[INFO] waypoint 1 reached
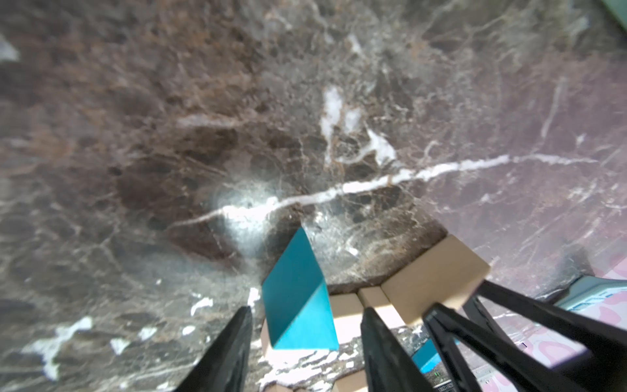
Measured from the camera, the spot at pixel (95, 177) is 65 millimetres away.
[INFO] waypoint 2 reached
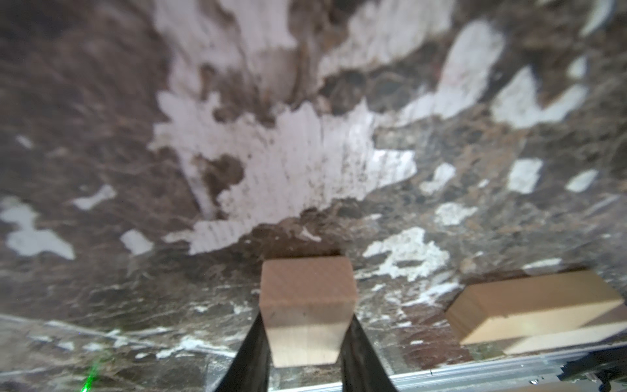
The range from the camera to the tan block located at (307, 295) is 62 millimetres.
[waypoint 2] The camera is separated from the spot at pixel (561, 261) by 93 millimetres.
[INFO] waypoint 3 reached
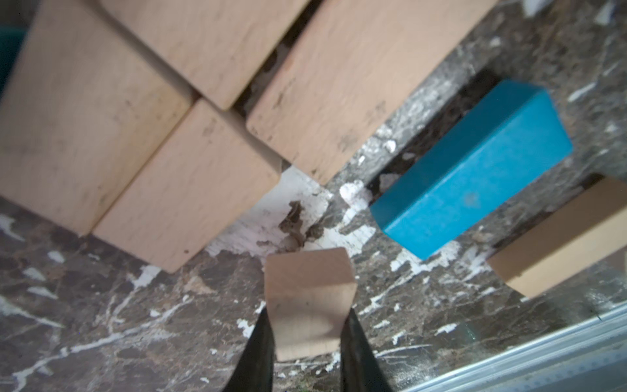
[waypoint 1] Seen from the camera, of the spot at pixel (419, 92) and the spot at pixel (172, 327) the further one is the spot at pixel (172, 327).
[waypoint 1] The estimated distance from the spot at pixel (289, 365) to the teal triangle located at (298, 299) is 120 millimetres.
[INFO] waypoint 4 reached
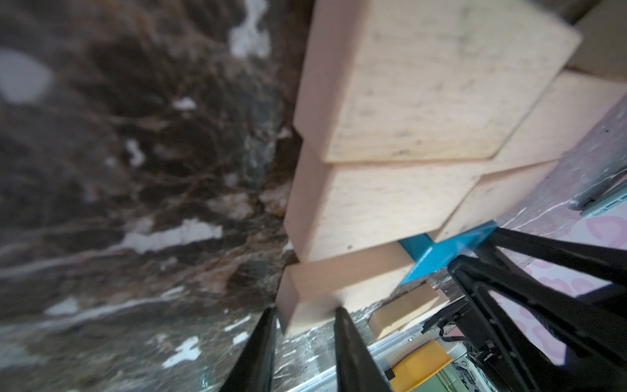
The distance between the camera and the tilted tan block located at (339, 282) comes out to 81 millimetres.
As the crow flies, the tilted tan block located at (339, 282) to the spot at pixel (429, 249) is 42 millimetres.
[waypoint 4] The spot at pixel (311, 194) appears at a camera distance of 49 millimetres.
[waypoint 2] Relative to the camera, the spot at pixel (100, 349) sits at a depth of 104 millimetres.
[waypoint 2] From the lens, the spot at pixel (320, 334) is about 75 millimetres away.
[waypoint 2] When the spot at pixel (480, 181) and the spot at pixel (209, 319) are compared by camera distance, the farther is the spot at pixel (209, 319).
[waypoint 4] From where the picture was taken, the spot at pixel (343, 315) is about 87 millimetres away.
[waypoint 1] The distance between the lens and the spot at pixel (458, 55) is 82 millimetres.
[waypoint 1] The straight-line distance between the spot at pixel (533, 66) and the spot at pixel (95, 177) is 173 millimetres.
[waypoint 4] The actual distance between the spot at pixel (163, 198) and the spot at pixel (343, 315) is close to 75 millimetres.
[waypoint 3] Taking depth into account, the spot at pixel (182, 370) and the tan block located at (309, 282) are 161 millimetres apart.
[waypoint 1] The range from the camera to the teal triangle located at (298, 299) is 86 millimetres.
